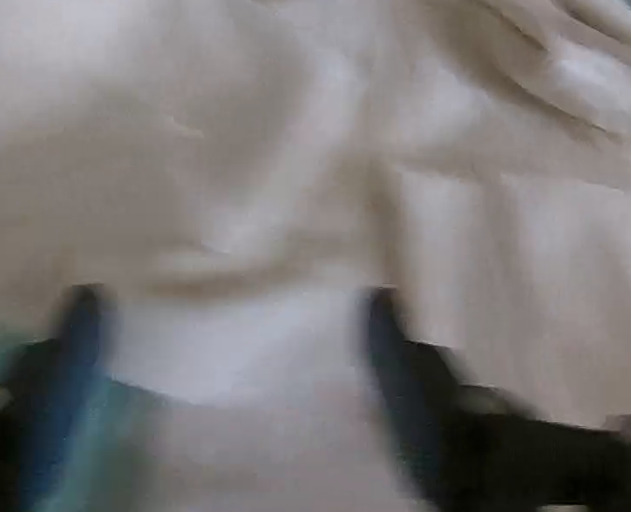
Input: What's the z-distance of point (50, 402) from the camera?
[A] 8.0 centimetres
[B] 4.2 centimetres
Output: [A]
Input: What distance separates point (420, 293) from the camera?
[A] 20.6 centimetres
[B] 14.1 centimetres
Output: [A]
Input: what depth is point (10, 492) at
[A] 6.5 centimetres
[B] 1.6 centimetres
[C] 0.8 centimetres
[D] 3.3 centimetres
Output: [A]
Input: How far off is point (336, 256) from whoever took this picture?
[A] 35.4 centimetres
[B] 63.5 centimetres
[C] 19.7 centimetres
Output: [C]
